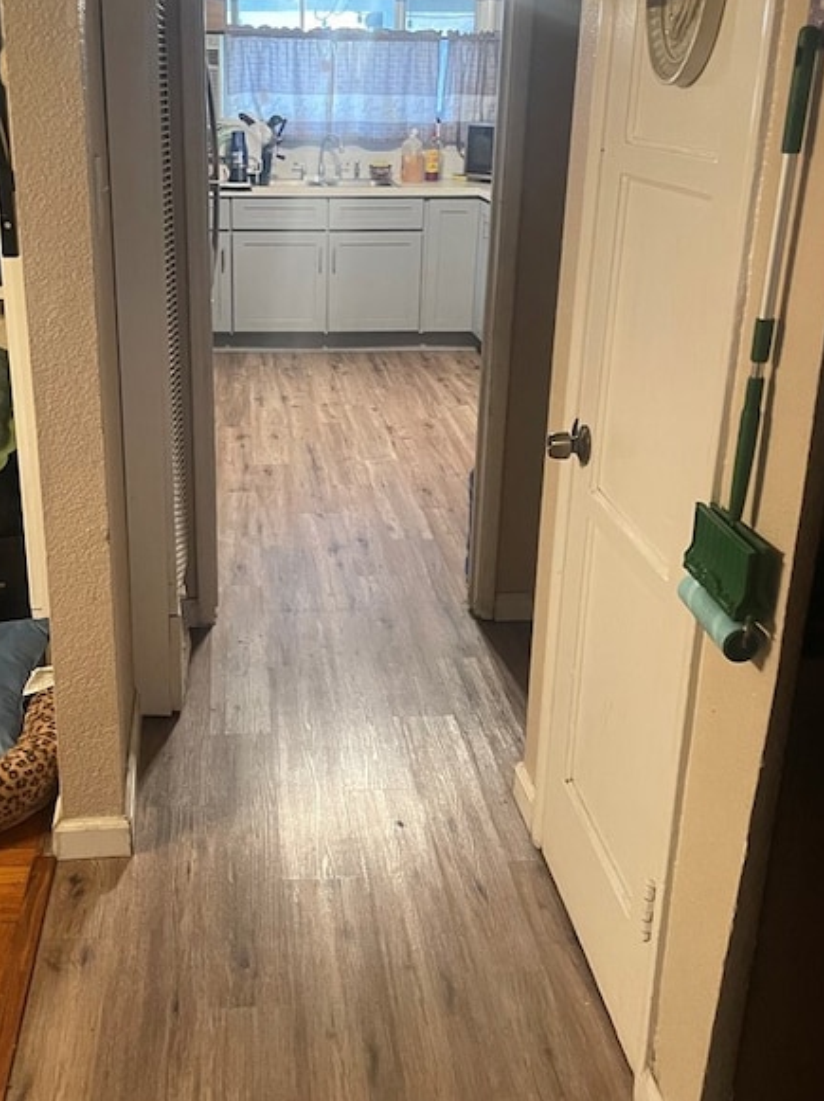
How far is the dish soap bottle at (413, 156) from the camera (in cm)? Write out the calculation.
Edge pixels: (412, 129), (412, 184)
Real size ≈ 32.2 cm
Apparent size = 184 - 129 = 55 px
Focal length ≈ 1140 px
Depth = focal length · real size / apparent size = 1140 · 32.2 / 55 = 667.4 cm
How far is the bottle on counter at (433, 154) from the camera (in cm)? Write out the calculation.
Edge pixels: (435, 119), (434, 183)
Real size ≈ 37.6 cm
Apparent size = √((435 - 434)² + (183 - 119)²) = 64 px
Depth = focal length · real size / apparent size = 1140 · 37.6 / 64 = 669.8 cm
